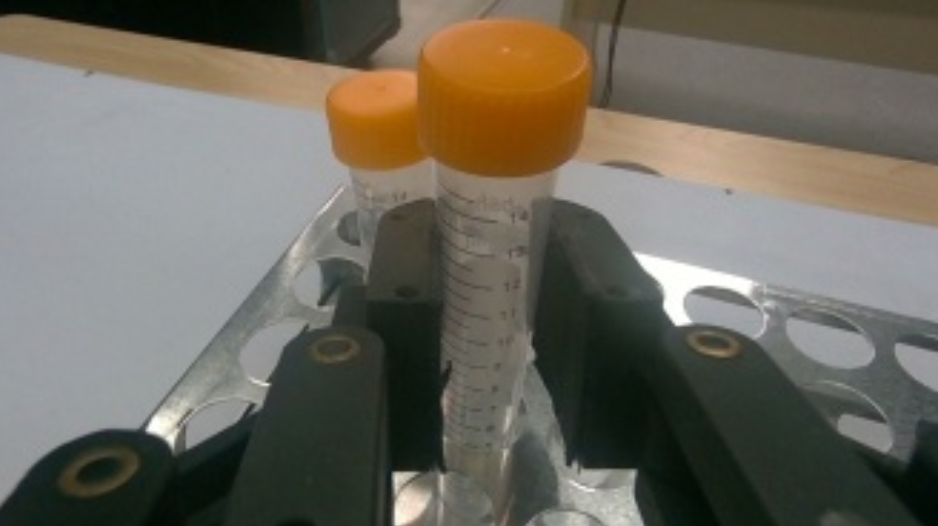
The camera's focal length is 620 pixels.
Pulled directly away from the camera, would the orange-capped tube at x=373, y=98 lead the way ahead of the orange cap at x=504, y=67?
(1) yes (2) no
1

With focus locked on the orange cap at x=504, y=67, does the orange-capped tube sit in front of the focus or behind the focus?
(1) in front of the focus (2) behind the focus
2

